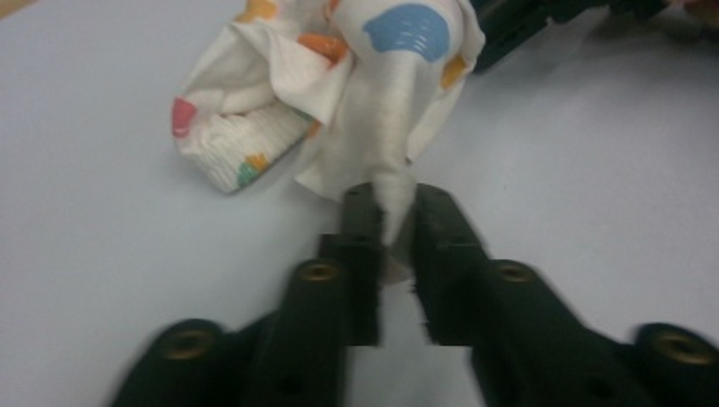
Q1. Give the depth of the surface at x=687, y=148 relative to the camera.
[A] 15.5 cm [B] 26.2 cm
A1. A

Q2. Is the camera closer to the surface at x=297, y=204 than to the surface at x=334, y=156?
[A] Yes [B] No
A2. B

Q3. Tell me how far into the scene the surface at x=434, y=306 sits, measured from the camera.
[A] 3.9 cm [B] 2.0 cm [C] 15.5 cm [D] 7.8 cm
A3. D

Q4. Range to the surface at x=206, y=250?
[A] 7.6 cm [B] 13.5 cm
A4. B

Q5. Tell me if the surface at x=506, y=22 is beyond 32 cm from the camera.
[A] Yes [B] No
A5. B

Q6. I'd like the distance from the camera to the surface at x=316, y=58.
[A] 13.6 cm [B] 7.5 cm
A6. A

